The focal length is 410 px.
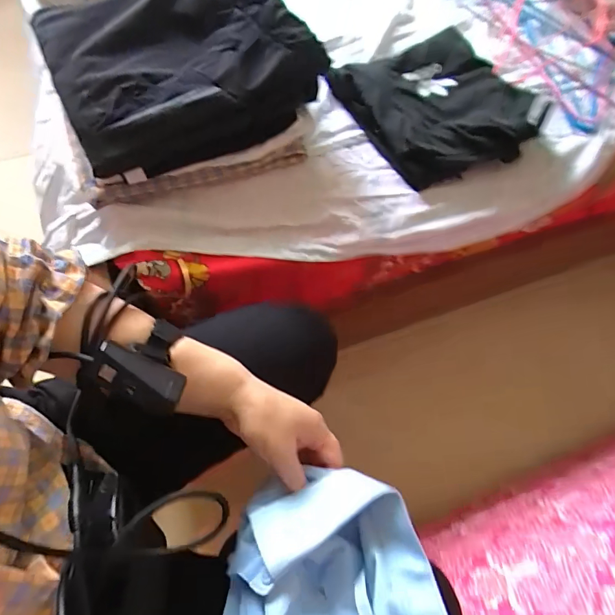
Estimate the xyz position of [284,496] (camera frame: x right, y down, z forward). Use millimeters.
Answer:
(-21, 173, 377)

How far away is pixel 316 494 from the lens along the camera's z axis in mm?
372

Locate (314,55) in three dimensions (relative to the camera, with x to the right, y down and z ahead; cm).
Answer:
(0.9, -29.8, 48.6)

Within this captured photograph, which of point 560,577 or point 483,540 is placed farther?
point 483,540

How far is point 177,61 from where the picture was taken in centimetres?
48.4

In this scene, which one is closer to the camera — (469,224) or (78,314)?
(78,314)

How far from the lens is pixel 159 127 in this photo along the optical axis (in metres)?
0.447

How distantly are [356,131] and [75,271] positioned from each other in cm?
42.1

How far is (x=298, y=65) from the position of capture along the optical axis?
1.588 feet

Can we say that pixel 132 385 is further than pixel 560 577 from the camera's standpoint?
No

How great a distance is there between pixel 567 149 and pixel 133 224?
609 mm

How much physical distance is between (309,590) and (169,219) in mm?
428

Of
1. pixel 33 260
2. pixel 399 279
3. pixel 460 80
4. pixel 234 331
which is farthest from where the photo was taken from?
pixel 399 279

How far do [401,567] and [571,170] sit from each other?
21.87 inches

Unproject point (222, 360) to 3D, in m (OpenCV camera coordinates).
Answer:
(-0.079, 0.049, 0.381)

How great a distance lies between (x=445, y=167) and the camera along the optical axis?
1.844ft

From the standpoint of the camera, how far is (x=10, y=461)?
0.843ft

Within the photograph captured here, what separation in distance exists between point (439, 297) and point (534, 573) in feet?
1.585

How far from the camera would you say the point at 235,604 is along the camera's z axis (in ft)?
1.183

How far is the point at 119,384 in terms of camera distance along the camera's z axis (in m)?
0.308

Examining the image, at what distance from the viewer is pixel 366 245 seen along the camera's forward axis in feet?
1.746

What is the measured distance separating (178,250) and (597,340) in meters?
1.009

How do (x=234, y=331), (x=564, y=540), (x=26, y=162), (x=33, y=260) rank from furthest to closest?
(x=26, y=162) → (x=564, y=540) → (x=234, y=331) → (x=33, y=260)
